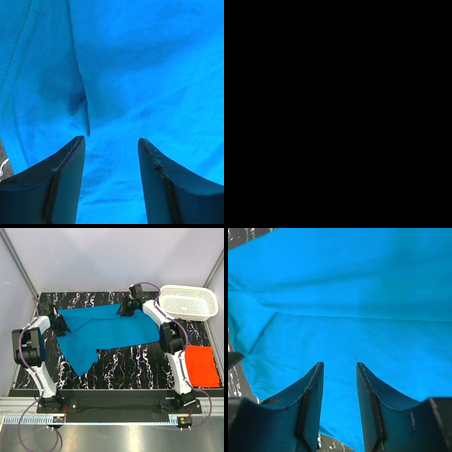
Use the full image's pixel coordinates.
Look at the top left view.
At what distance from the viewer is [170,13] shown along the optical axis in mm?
158

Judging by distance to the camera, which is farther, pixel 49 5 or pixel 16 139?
pixel 16 139

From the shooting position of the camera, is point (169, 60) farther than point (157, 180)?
Yes

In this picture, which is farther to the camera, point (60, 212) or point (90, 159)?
point (90, 159)

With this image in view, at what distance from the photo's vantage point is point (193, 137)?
22.7 cm

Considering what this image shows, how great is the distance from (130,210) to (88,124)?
124mm

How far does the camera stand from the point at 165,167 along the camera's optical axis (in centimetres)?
9.4

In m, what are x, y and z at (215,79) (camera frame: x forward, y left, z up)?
(0.203, -0.095, 0.030)

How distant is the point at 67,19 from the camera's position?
0.14 meters

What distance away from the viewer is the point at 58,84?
15.2cm

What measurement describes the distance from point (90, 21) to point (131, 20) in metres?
0.03

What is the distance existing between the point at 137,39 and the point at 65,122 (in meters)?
0.08

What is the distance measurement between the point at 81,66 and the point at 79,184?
7.8 cm

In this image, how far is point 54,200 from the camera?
78 mm

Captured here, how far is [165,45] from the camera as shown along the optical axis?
6.45 inches

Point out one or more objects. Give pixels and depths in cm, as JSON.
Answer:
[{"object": "blue cloth", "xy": [170, 61], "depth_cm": 16.9}]

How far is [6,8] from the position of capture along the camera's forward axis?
0.13 m

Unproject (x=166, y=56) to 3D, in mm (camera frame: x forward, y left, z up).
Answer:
(166, -41, 42)
